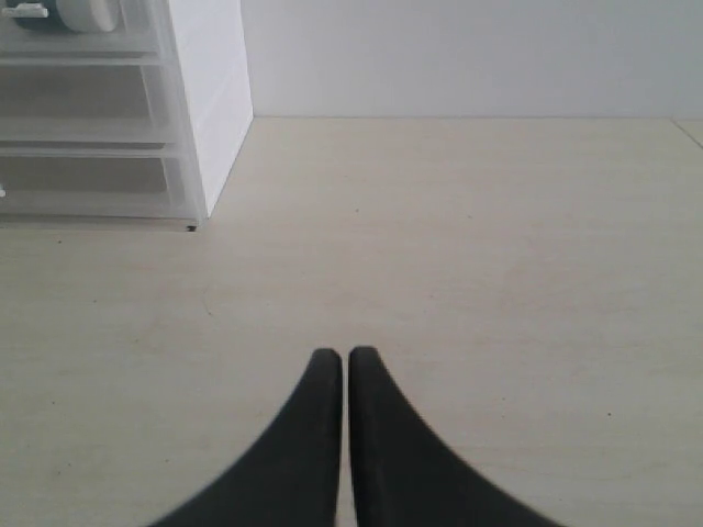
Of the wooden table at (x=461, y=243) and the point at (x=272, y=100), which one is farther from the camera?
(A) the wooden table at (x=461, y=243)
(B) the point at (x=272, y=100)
(B) the point at (x=272, y=100)

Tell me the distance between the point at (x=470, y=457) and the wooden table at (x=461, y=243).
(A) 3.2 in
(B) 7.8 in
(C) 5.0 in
(B) 7.8 in

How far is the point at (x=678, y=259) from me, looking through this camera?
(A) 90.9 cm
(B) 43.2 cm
(B) 43.2 cm

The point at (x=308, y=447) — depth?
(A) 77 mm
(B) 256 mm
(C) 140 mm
(A) 77 mm

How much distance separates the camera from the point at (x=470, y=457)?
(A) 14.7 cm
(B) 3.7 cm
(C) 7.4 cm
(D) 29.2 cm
(D) 29.2 cm

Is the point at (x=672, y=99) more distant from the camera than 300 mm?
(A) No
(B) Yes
(B) Yes

